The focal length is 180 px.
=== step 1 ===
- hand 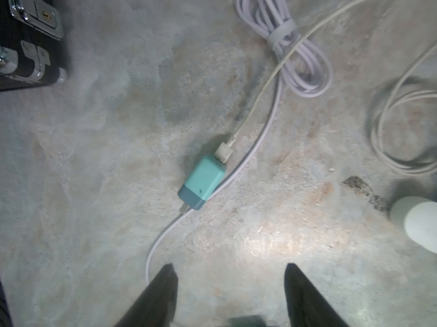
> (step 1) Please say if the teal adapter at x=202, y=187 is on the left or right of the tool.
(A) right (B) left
B
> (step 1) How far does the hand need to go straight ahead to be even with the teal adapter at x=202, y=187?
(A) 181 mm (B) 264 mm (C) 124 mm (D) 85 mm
D
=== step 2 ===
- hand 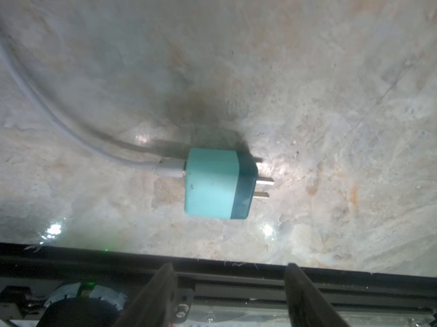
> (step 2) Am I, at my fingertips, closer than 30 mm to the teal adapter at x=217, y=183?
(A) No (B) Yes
A
